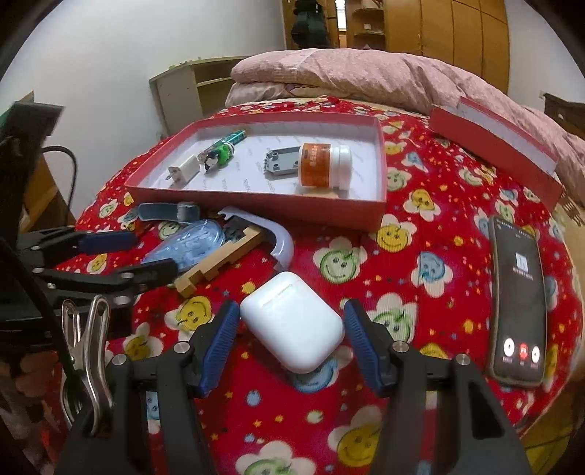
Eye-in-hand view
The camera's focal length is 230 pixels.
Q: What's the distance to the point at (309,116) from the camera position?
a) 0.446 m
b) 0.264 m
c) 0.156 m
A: b)
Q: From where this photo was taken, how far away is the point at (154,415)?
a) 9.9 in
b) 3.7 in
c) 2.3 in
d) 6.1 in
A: b)
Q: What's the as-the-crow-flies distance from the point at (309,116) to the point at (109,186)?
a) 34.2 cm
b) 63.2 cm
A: a)
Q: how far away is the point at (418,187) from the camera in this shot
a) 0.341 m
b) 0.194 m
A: b)
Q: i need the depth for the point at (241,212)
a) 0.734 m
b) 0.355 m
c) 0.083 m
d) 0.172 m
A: d)
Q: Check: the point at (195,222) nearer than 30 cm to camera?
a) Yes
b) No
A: a)
